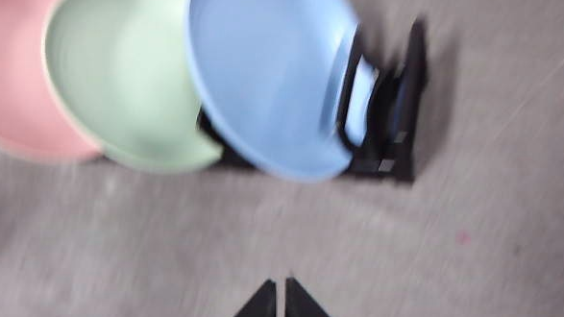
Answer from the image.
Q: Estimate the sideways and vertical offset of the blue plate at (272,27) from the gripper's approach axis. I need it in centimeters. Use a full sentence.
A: The alignment correction needed for the blue plate at (272,27) in gripper coordinates is 0.6 cm left and 6.7 cm up.
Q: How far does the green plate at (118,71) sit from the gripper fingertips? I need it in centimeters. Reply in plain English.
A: Straight-line range from the fingertips to the green plate at (118,71): 34.5 cm.
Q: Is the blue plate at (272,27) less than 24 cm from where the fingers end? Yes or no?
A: no
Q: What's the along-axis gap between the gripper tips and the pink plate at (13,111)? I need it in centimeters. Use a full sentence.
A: Projected onto the approach axis, the distance from the fingertips to the pink plate at (13,111) comes to 33.6 cm.
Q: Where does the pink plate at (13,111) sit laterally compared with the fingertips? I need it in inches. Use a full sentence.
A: The lateral move that lines the hand up with the pink plate at (13,111) is 10.5 in left.
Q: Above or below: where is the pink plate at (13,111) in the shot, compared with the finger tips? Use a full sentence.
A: In the shot, the pink plate at (13,111) is above the finger tips.
